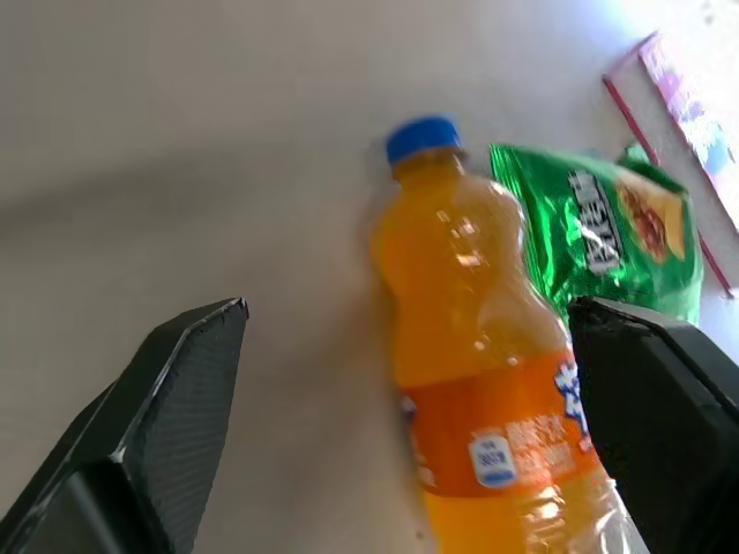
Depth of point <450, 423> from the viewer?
13.0 cm
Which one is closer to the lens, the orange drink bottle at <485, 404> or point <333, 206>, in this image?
the orange drink bottle at <485, 404>
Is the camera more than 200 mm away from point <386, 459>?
no
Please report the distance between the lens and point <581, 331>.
9.4 cm
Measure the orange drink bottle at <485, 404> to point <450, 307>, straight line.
2.9 cm
